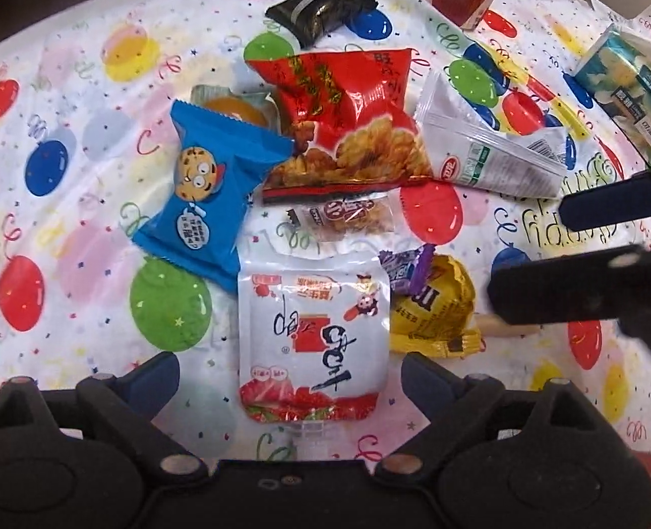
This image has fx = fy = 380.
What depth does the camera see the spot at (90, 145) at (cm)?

20.6 centimetres

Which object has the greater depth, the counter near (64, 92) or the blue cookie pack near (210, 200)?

the counter

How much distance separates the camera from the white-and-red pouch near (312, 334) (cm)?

16.9 centimetres

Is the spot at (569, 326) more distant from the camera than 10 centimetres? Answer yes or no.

yes

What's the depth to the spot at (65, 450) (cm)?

5.3 centimetres

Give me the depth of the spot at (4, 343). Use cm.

16.4 centimetres

